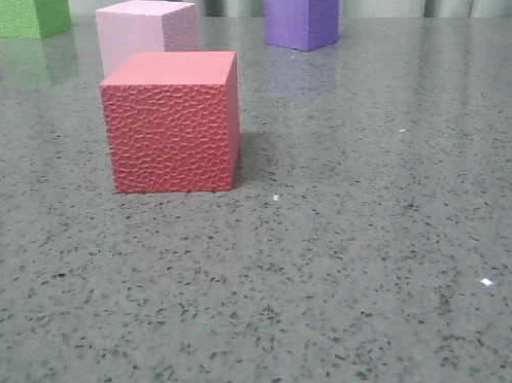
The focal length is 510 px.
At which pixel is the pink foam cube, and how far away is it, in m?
(139, 26), 0.409 m
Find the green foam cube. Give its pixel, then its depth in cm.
(20, 7), 56.1 cm
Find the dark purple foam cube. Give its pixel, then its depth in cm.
(305, 18), 51.8 cm
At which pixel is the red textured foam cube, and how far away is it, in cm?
(173, 117), 24.9 cm
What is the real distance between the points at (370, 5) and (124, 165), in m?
0.531
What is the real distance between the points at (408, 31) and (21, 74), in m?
0.491
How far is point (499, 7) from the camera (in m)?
0.698
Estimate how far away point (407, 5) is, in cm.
68.8
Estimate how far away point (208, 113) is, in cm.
25.0
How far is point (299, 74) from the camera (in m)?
0.544
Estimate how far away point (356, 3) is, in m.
0.731
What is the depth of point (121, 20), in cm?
41.6
